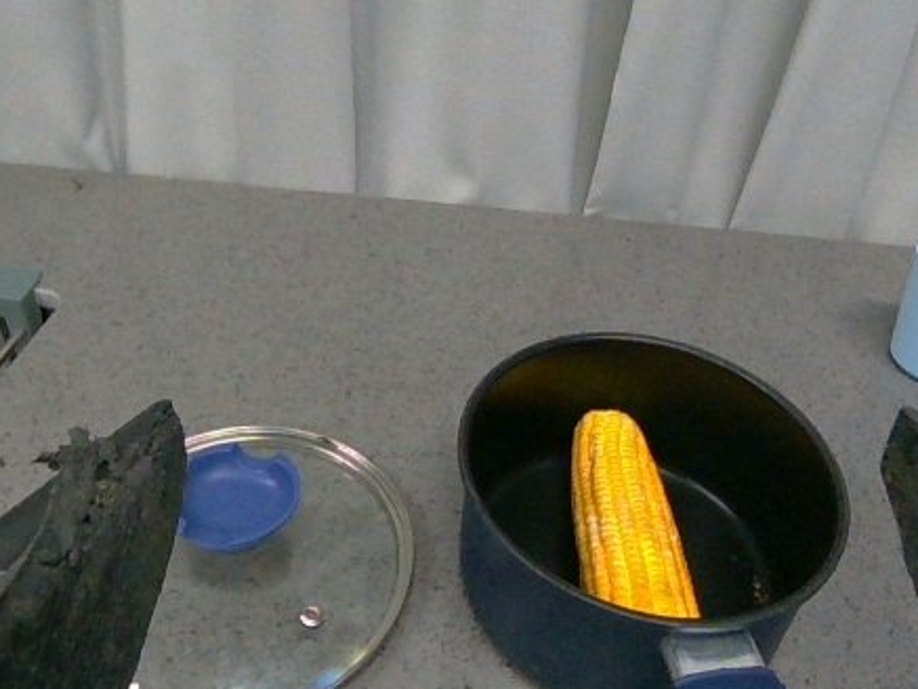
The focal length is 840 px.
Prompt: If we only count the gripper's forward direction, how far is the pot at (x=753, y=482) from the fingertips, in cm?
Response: Looks like 23.5cm.

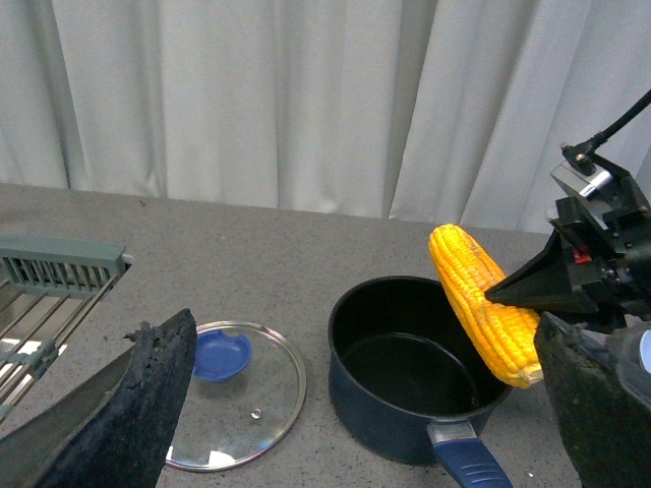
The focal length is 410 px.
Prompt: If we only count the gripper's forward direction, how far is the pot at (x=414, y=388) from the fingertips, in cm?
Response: Looks like 20.8cm.

